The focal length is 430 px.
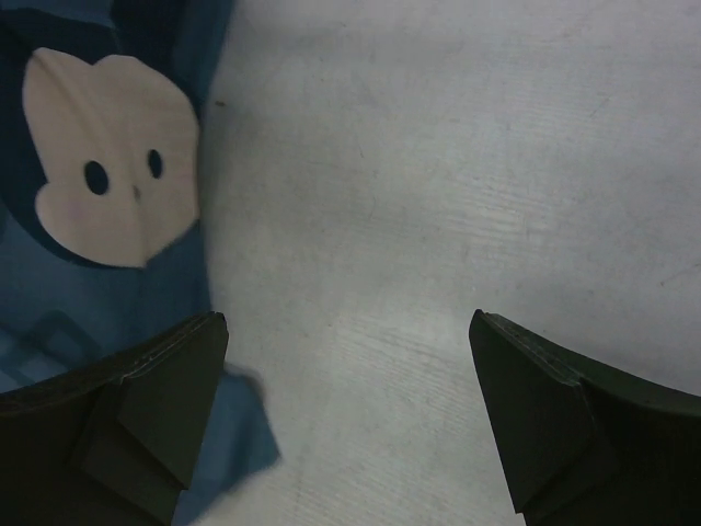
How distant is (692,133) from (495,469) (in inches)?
8.26

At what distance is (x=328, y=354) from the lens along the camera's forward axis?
0.294 meters

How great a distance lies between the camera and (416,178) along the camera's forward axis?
0.268m

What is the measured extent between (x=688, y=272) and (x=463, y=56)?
170 mm

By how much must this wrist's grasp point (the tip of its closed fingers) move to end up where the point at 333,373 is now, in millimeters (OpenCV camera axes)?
(-7, 56, 143)

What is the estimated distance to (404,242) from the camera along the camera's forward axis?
0.892 ft

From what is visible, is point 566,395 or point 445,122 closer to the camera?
point 566,395

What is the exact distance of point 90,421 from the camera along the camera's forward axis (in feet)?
0.244

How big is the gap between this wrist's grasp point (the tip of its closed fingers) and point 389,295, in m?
0.131

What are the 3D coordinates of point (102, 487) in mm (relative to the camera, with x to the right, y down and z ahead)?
(-45, 41, 78)

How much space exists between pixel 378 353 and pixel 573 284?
0.123 m

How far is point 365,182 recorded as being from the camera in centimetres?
28.1

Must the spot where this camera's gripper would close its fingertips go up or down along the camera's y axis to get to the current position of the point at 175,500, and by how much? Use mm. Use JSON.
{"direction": "down", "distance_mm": 43}

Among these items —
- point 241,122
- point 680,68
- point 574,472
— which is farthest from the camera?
point 241,122

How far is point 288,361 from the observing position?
1.000 ft

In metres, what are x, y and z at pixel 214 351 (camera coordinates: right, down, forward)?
(-0.044, 0.029, 0.141)

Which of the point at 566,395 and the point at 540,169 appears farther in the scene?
the point at 540,169

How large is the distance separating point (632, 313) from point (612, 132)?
0.097 m

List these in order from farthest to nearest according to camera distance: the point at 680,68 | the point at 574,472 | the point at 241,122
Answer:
the point at 241,122 > the point at 680,68 > the point at 574,472

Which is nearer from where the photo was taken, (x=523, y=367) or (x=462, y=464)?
(x=523, y=367)

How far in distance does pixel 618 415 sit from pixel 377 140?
23.5 centimetres

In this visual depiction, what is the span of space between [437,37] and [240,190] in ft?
0.553

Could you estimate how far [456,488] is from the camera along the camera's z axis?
0.262 m

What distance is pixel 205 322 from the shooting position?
133 mm

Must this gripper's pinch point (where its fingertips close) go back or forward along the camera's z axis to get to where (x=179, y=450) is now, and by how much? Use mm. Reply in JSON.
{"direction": "back", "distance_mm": 37}

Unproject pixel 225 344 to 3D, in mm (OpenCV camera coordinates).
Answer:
(-45, 30, 157)

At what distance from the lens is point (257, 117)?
0.312 meters
